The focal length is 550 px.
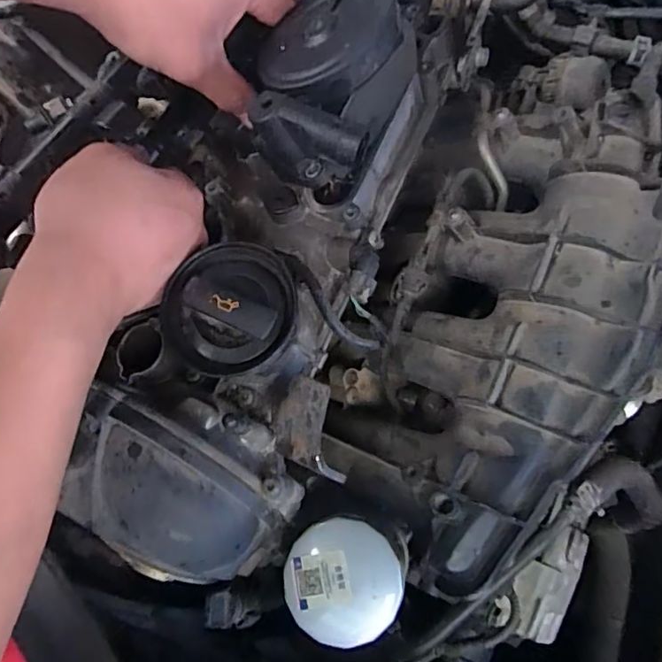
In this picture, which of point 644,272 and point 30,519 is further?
point 644,272

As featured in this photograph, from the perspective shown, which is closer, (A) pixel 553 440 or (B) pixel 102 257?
(B) pixel 102 257

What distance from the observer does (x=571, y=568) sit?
0.446 m

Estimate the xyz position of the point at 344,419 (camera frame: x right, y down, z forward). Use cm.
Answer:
(1.0, 6.3, 39.3)

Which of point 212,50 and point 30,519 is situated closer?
point 30,519

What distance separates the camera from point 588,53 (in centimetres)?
43.6

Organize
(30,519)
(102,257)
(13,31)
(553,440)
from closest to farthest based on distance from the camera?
(30,519) < (102,257) < (553,440) < (13,31)

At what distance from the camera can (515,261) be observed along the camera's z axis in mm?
381

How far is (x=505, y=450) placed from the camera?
0.329 metres

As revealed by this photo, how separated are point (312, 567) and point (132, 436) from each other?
13.5 cm

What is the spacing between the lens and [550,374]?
33.2 cm

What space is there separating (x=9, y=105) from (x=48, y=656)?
0.571 metres

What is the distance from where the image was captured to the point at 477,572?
32.0 cm

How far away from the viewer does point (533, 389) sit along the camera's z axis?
33.3 centimetres

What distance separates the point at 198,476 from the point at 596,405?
0.779 ft

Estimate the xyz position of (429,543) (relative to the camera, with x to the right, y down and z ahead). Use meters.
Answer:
(0.060, 0.129, 0.333)

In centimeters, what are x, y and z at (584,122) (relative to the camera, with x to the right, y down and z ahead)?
(17.3, -14.2, 37.5)

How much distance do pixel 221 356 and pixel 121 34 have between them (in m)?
0.195

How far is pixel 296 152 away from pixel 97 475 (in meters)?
0.223

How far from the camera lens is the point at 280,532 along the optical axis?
36.2 centimetres

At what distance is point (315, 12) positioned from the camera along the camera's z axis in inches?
13.23

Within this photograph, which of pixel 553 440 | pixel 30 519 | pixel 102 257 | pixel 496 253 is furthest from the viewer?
pixel 496 253

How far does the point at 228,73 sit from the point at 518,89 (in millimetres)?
248
